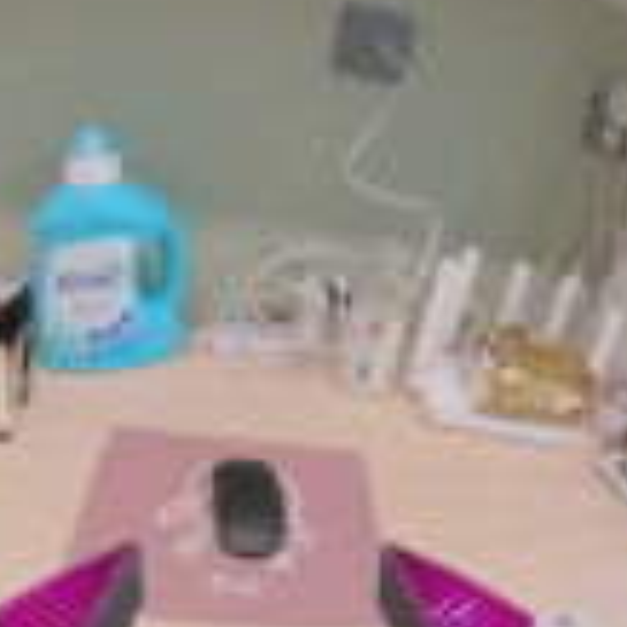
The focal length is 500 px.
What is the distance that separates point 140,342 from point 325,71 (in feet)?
1.292

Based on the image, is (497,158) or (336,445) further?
(497,158)

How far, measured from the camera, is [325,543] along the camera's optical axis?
39.9 cm

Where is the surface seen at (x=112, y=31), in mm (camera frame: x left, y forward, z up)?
(227, 498, 346)

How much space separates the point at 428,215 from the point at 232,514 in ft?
1.525

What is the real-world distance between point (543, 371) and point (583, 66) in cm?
44.6

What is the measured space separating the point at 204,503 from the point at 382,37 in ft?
1.815

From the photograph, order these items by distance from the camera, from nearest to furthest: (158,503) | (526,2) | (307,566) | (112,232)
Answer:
1. (307,566)
2. (158,503)
3. (112,232)
4. (526,2)

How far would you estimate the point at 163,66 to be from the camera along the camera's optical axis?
0.531 metres

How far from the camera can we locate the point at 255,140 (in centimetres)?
59.1

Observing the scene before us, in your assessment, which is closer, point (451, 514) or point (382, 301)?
point (451, 514)

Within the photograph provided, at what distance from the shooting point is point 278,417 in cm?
54.5

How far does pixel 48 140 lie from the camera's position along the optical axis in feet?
1.786

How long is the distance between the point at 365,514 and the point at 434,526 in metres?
0.069

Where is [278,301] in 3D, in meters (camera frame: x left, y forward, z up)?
(0.046, 0.685, 0.016)

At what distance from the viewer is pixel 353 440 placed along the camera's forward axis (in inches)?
20.98

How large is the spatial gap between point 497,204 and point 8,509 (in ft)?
2.264

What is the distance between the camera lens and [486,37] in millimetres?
557

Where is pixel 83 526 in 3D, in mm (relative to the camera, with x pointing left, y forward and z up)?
(189, 360, -175)

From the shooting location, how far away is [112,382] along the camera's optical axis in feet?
1.788

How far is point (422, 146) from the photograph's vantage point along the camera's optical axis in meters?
0.619

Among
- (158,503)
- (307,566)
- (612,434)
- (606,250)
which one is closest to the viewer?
(307,566)

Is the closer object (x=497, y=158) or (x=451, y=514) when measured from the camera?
(x=451, y=514)
